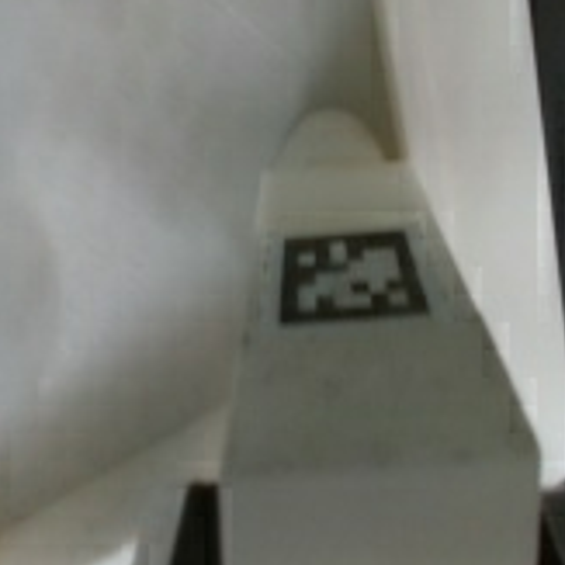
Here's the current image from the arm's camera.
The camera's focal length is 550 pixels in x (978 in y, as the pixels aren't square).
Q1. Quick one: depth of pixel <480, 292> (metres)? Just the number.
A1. 0.118

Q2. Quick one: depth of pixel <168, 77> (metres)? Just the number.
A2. 0.138

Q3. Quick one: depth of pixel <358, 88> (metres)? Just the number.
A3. 0.136

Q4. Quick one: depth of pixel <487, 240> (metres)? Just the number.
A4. 0.115

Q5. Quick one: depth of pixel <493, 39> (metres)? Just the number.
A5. 0.106

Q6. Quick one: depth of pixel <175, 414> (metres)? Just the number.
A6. 0.156

